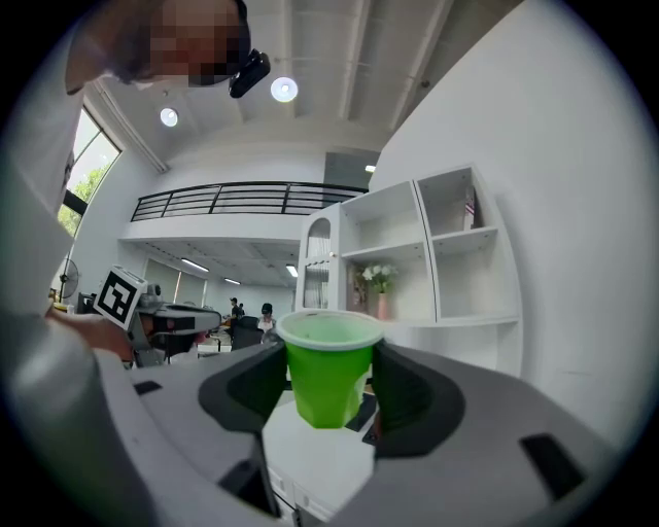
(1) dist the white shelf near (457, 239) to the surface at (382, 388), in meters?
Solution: 0.64
